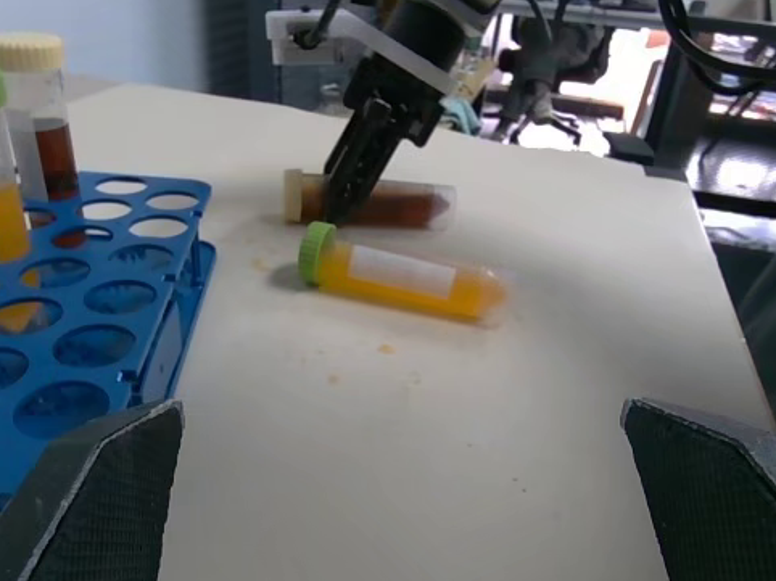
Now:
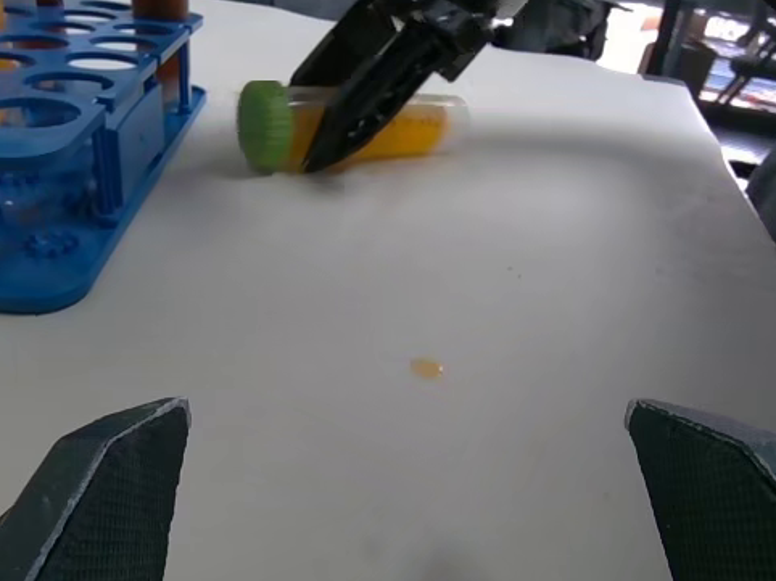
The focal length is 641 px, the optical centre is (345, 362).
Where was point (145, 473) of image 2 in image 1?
on the gripper
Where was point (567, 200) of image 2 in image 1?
[567, 375]
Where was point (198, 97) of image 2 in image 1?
[209, 256]
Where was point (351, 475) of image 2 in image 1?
out of view
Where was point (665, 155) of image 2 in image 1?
[665, 291]
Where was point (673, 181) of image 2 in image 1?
[672, 330]
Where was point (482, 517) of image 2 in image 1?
out of view
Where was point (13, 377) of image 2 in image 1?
out of view
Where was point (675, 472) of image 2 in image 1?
on the gripper
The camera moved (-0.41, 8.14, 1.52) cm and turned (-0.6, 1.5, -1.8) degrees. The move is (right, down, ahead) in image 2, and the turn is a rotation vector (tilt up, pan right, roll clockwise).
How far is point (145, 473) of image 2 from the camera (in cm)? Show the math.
In image 1: it moves with the camera, so can't triangulate
Estimated depth ≈ 8.3 cm
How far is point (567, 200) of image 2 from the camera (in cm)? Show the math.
In image 1: (567, 375)
Lens distortion: small
Corrected for the turn = (567, 375) rotated by (0.6, -1.5, 1.8) degrees = (548, 375)
Shift in y = 375 - 200 = 175 px
Pixels from centre = 375 - 362 = 13 px
Depth = (focal length × move down - pixels from centre × move ahead) / shift = (641 × 8.14 - 13 × 1.52) / 175 = (5217.74 - 19.76) / 175 = 5197.98 / 175 = 29.7 cm
